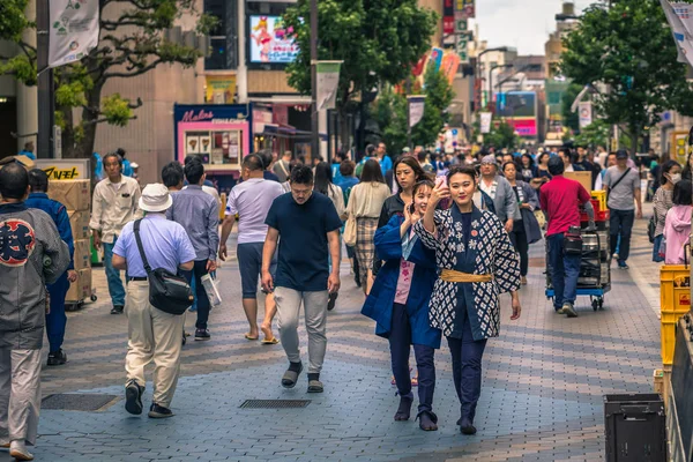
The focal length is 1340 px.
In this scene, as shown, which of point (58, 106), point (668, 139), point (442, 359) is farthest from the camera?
point (668, 139)

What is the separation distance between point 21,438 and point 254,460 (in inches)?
55.0

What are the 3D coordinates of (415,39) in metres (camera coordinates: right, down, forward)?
(2.17, -6.04, 42.34)

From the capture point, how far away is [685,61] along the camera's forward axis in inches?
389

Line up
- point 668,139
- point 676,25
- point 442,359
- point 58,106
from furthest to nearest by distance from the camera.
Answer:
point 668,139
point 58,106
point 442,359
point 676,25

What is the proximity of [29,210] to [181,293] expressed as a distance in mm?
1353

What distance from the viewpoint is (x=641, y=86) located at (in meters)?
35.1

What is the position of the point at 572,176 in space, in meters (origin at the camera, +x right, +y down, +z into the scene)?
(3.29, -0.80, 19.55)

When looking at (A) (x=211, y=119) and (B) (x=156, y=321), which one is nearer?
(B) (x=156, y=321)

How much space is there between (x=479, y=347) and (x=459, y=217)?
85 cm

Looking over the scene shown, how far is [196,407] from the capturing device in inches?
388

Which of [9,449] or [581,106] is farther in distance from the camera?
[581,106]

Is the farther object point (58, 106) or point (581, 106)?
point (581, 106)

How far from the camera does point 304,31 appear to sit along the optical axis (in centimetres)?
4069

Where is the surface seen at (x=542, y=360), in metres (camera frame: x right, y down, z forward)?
(1.71, 1.13, 11.69)

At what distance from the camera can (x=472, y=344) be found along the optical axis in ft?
28.3

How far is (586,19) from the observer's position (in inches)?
1398

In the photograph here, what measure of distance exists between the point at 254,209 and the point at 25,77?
431 inches

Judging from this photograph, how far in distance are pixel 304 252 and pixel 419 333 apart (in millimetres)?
1705

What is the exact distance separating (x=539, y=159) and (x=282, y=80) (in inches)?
1534

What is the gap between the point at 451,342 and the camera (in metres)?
8.82

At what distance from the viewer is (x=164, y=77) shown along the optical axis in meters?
36.1

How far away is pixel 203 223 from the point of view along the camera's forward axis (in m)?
12.8
